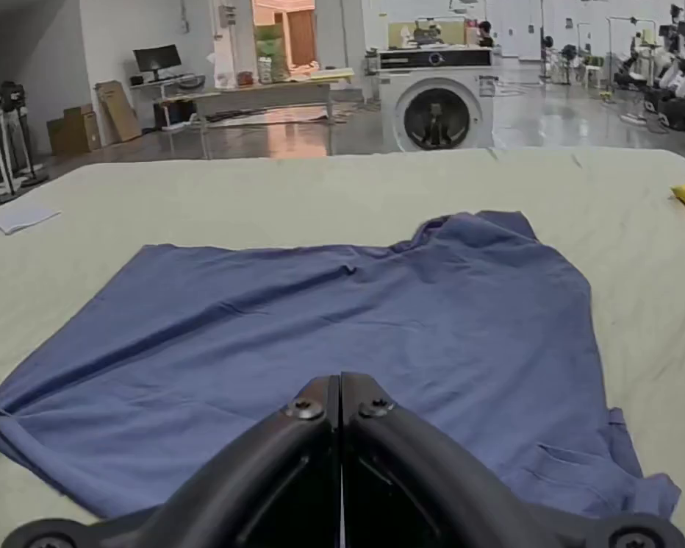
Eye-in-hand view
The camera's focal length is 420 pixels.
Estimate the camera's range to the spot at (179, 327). 471mm
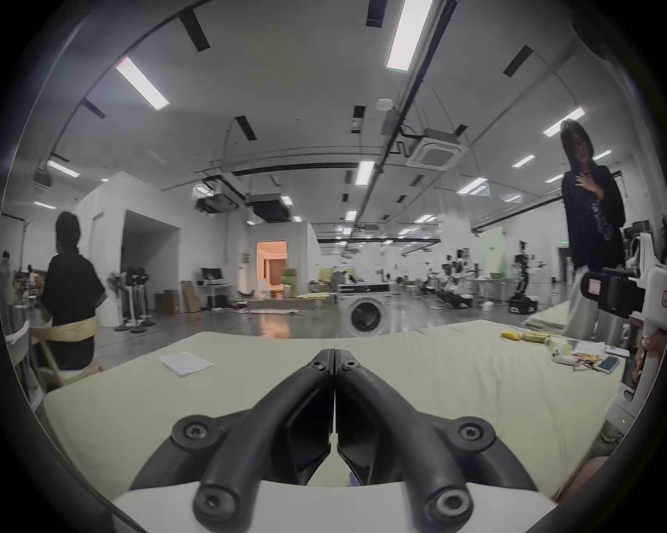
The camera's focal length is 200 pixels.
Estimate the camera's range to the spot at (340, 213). 9080mm
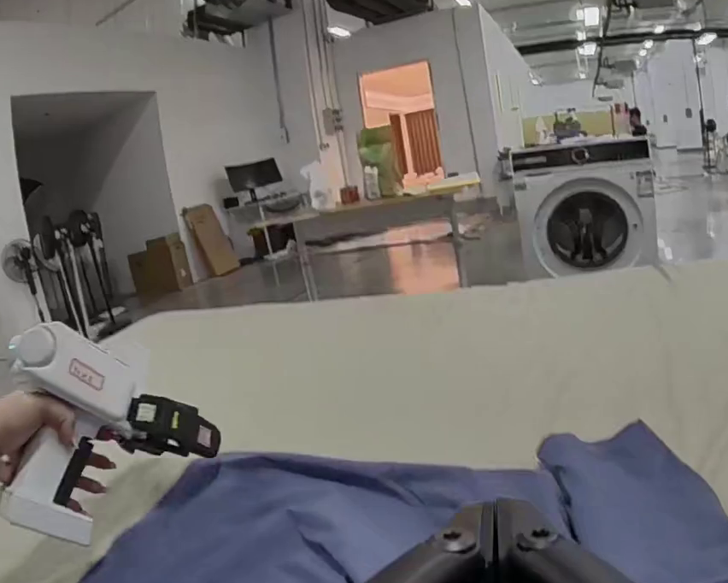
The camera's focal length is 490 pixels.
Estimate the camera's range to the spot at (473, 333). 755mm
